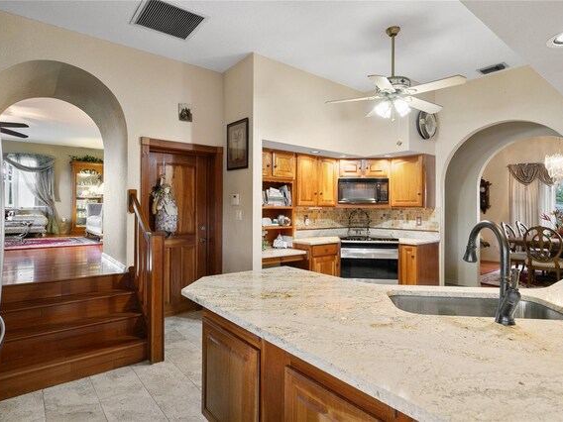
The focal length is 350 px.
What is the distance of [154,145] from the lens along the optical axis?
403 centimetres

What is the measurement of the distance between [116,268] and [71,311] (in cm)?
82

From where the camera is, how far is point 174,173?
4.44 m

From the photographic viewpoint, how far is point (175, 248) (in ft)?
14.5

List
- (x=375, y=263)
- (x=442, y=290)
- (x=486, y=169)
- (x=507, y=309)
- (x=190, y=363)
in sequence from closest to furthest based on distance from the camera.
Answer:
(x=507, y=309) → (x=442, y=290) → (x=190, y=363) → (x=375, y=263) → (x=486, y=169)

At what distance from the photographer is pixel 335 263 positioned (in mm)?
5008

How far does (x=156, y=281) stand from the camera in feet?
10.4

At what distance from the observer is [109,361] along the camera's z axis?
2.99m

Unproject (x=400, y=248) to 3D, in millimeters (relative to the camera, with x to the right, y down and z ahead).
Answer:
(1673, 521, 4935)

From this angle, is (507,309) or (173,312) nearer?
(507,309)

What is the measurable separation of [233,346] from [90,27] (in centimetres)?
353

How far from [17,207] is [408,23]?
1068cm

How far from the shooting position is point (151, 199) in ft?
13.7

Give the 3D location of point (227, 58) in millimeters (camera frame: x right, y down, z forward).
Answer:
(-651, -1829, 4198)

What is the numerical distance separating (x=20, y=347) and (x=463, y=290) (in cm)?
329

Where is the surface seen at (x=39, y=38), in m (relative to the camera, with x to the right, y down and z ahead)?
(-2.36, -1.68, 3.37)

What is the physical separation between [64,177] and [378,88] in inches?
395

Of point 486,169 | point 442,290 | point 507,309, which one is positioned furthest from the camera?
point 486,169

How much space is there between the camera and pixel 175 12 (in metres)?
3.23

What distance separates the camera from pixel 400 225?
18.9 ft

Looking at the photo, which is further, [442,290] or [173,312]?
[173,312]

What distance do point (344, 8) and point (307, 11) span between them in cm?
33
